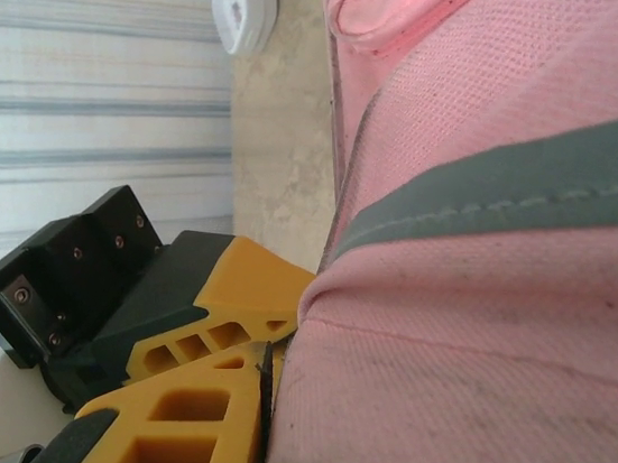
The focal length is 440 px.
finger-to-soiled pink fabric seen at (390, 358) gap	1.3 inches
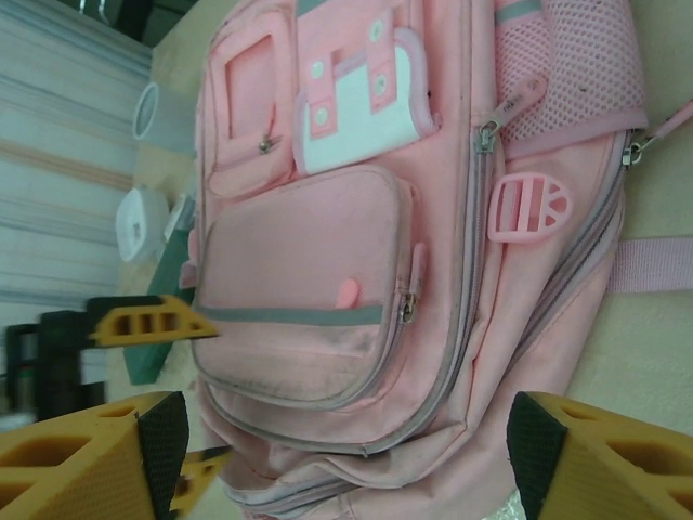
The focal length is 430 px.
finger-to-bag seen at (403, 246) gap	5.6 inches
